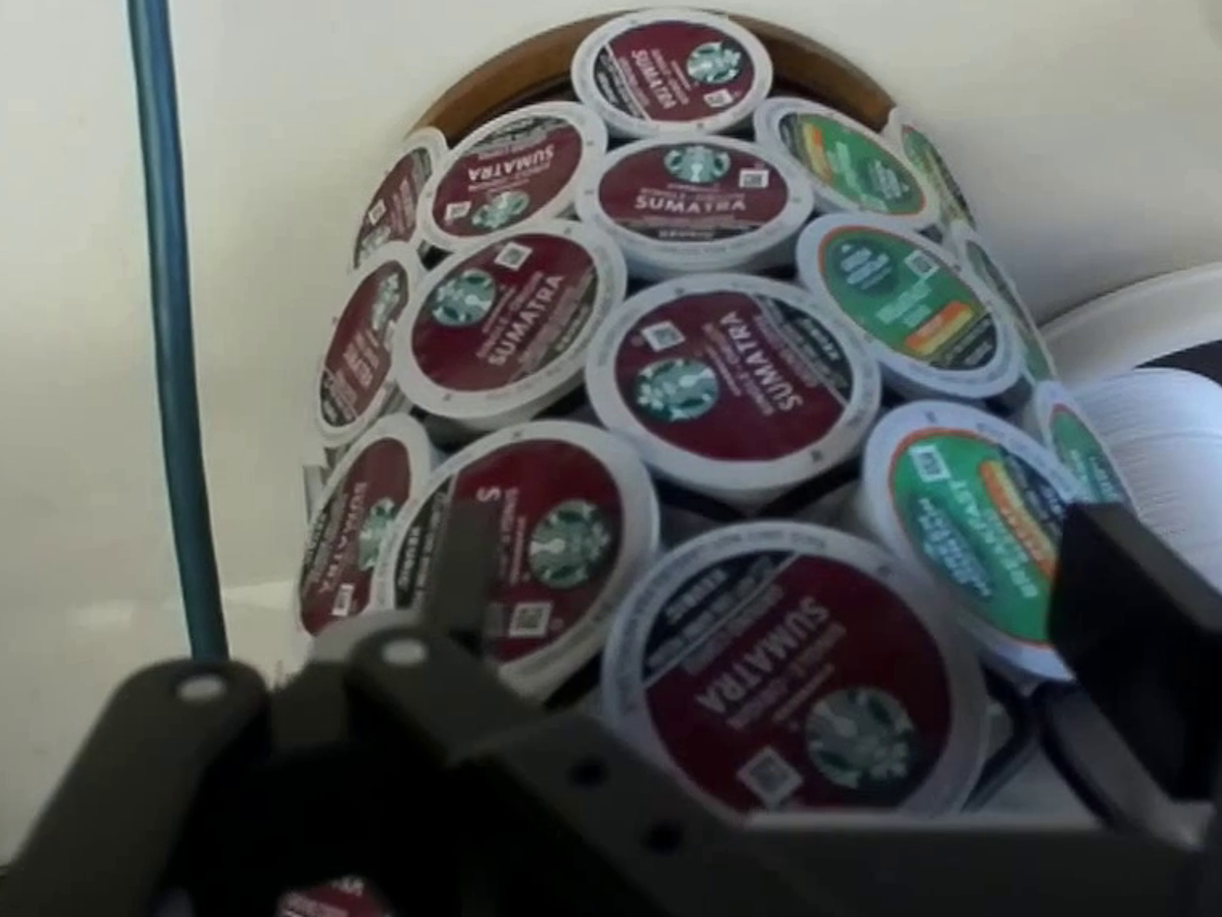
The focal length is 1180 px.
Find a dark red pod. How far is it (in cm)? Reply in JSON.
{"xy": [798, 686], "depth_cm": 16.0}
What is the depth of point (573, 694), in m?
0.17
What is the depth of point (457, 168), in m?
0.30
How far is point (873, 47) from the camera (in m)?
0.35
